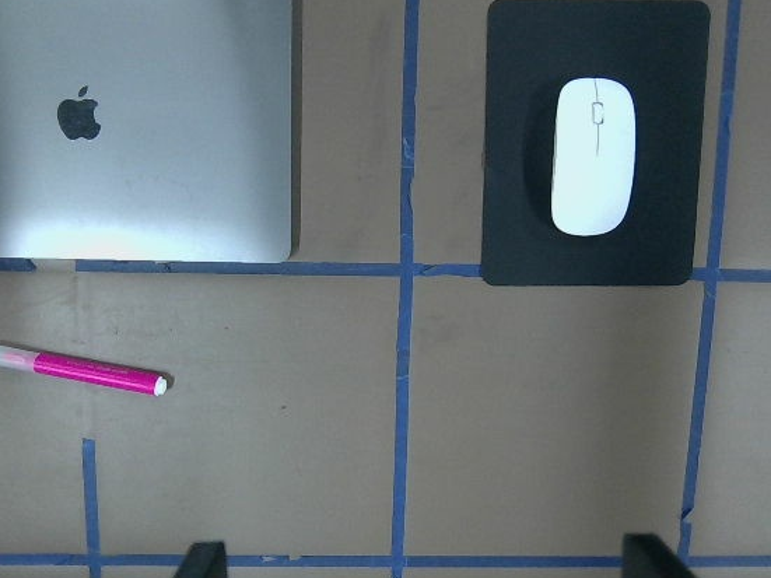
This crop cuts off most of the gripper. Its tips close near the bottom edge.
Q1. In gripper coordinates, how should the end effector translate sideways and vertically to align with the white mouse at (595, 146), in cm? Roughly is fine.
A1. 15 centimeters right, 15 centimeters up

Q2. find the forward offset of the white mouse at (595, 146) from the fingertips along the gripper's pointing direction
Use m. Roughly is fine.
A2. 0.32 meters

